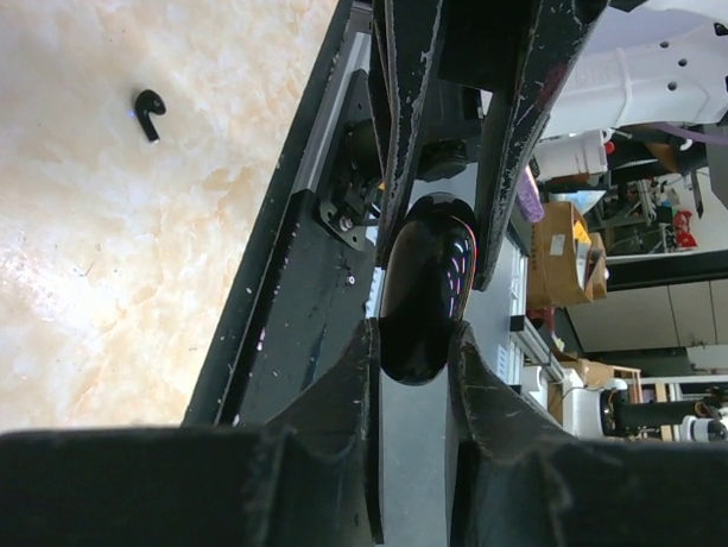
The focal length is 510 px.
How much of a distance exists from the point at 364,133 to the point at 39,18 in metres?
0.27

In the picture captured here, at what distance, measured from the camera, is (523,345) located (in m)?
0.89

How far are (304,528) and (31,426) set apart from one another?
0.868 feet

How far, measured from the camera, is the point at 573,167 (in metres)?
1.04

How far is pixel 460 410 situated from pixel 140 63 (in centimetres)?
34.0

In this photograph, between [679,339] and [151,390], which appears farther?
[679,339]

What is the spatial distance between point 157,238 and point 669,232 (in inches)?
234.67

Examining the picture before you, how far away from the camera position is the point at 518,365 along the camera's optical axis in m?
0.87

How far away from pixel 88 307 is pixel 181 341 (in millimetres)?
62

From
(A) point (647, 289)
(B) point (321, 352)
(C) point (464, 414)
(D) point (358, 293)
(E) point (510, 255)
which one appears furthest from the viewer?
(A) point (647, 289)

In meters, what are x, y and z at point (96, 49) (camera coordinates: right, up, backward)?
(-0.158, 0.133, -0.318)

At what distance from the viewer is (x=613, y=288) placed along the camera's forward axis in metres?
4.39

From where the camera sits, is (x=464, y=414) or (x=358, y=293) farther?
(x=358, y=293)

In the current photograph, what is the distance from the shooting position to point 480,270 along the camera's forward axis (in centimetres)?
14.9

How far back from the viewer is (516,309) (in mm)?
906

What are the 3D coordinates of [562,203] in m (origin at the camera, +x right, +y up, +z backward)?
(1.257, 0.441, -3.140)

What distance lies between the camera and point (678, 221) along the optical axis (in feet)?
17.04

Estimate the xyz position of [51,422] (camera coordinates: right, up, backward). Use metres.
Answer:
(-0.156, -0.075, -0.273)

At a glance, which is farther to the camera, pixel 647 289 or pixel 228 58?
pixel 647 289

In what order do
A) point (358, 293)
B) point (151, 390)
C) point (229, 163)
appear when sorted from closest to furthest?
point (151, 390) < point (229, 163) < point (358, 293)

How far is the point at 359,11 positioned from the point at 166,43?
0.29 metres

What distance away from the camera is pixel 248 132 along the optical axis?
1.361 ft

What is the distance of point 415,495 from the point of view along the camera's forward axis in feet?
1.76
